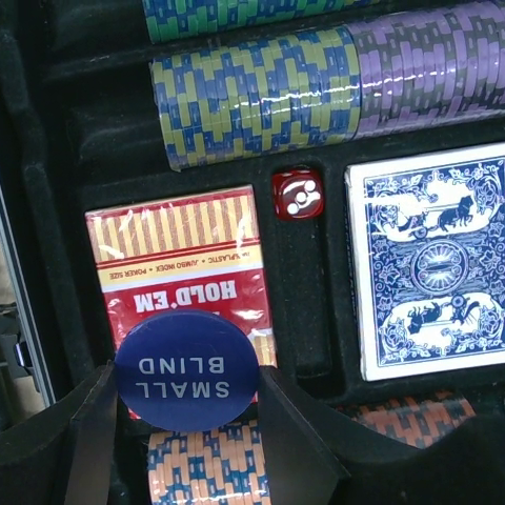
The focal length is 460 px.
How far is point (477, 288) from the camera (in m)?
0.182
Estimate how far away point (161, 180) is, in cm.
17.6
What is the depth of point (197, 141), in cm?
15.5
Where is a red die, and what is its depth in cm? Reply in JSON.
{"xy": [298, 188], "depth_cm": 17.6}
